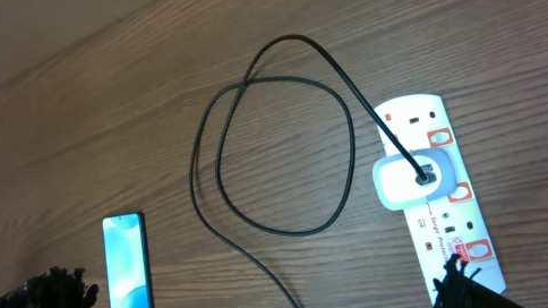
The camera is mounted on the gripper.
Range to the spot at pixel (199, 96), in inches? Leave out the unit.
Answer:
19.7
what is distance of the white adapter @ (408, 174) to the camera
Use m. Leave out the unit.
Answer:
0.338
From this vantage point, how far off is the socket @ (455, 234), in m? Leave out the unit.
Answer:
0.348
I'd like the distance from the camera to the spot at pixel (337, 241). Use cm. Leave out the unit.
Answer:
41.5
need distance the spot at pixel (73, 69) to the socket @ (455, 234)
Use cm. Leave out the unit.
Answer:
60.7
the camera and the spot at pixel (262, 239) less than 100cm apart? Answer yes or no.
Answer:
yes
